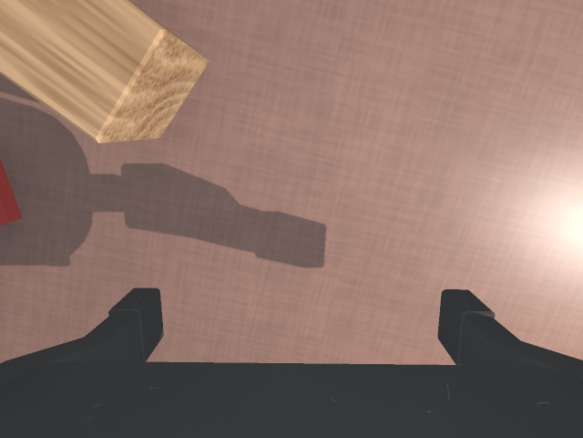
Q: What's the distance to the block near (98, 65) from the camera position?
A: 9.6 centimetres
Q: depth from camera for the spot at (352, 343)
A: 16.8 centimetres
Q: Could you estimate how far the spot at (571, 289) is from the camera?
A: 15.9 centimetres
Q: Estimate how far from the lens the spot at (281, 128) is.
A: 14.5 centimetres
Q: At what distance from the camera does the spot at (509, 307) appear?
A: 16.2 centimetres
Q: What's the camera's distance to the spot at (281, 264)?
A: 15.9 centimetres
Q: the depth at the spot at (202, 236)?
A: 15.7 centimetres
